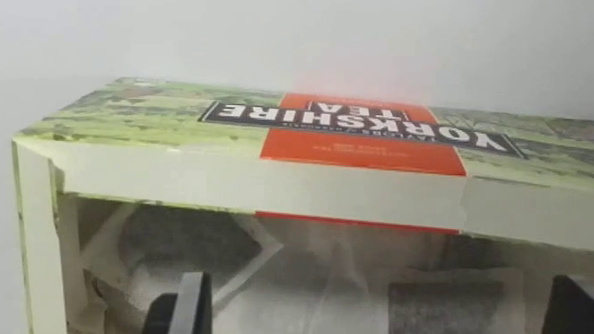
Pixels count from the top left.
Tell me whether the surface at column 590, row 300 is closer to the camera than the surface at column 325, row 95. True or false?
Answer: true
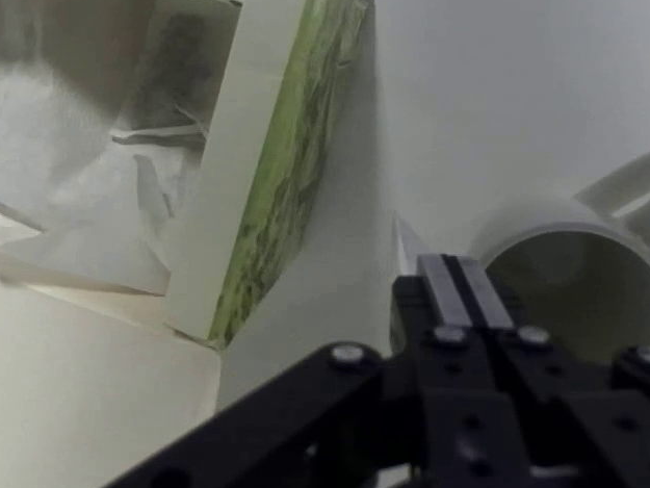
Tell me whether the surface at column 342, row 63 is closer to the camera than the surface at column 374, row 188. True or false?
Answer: true
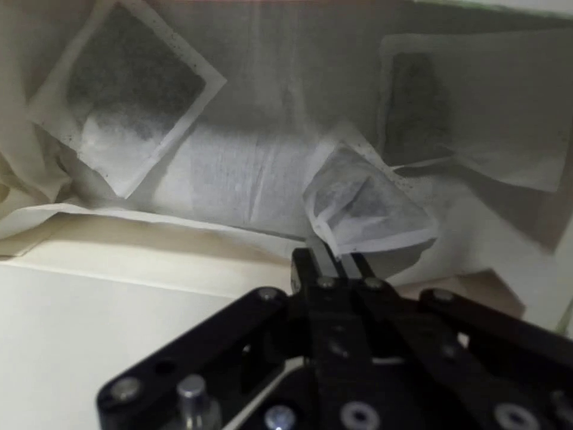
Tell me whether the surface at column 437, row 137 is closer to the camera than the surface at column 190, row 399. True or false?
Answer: false
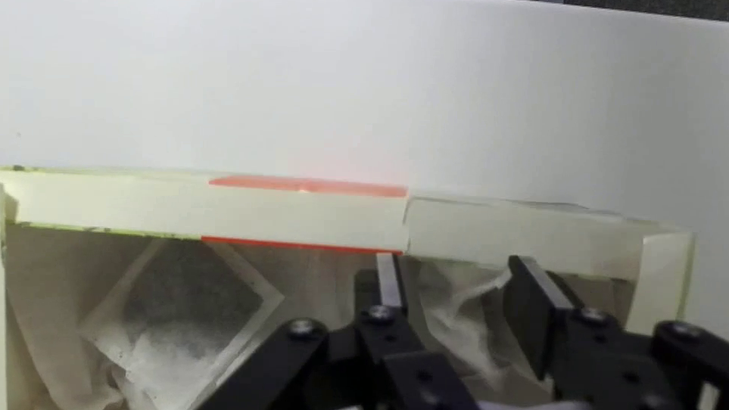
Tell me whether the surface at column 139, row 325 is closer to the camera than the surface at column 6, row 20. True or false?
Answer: true
